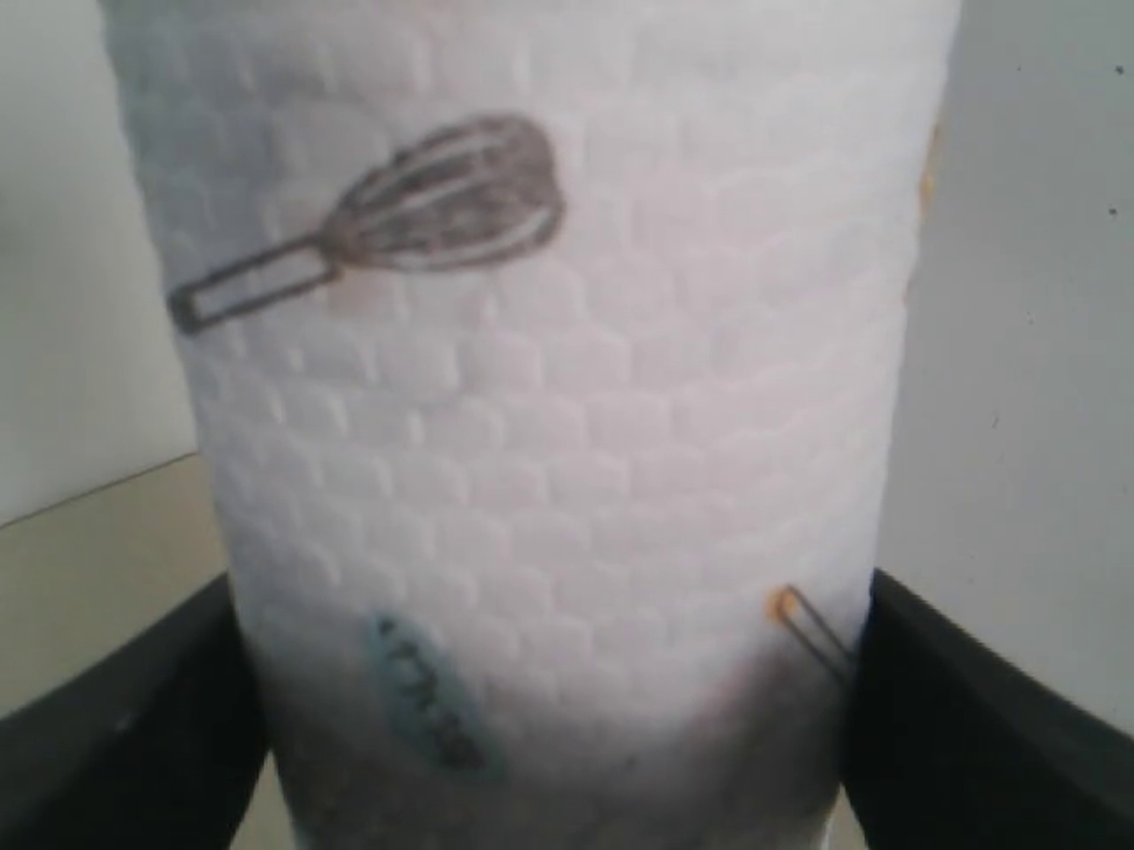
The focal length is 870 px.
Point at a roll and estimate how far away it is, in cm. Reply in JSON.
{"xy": [534, 355], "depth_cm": 6.1}
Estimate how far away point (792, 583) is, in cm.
7.6
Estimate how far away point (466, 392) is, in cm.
6.2
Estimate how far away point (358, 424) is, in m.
0.065
